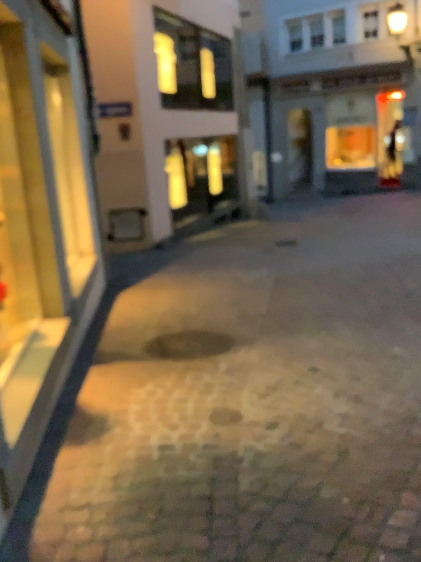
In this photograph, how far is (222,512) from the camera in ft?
6.95

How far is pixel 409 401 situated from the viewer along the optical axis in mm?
2749

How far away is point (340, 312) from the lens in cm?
461

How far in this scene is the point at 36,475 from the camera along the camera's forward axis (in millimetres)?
2391

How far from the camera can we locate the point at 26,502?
223 centimetres

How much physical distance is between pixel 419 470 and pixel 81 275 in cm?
345

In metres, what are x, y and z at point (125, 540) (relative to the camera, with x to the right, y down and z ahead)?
(-0.31, 0.95, 2.00)

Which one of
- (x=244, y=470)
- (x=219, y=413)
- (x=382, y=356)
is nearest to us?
(x=244, y=470)

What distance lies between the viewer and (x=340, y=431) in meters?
2.58

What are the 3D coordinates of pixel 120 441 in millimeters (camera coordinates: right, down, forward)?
(-451, 804, 2715)

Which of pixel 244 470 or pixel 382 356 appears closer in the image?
pixel 244 470

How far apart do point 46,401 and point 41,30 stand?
8.68 feet

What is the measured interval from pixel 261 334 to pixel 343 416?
1.62 m

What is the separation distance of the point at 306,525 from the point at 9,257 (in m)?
2.59

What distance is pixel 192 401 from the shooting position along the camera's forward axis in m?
3.16

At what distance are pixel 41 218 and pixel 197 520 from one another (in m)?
2.27

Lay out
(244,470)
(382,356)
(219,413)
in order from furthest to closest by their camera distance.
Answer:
(382,356) > (219,413) > (244,470)

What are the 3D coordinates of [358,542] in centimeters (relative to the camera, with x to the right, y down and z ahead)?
(51, 90, 186)

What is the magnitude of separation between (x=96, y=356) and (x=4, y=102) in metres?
1.88

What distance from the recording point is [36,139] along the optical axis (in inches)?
135

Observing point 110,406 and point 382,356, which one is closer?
point 110,406

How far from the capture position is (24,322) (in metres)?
3.54

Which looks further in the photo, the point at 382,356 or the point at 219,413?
the point at 382,356
